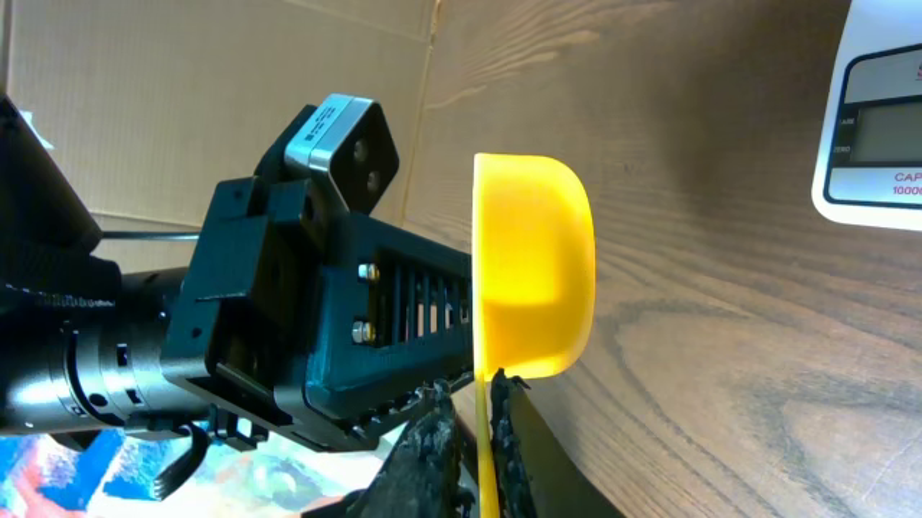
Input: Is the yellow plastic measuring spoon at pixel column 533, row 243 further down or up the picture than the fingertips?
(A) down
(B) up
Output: B
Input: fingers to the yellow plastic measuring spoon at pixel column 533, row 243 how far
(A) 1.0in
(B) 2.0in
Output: B
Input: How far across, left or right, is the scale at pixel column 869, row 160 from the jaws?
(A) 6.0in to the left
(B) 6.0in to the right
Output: B
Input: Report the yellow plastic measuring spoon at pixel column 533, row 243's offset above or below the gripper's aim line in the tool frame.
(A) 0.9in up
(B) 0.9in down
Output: A
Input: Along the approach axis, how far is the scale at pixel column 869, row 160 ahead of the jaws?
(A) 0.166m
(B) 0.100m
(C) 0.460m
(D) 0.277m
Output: B
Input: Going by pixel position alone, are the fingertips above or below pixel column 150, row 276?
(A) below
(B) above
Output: A
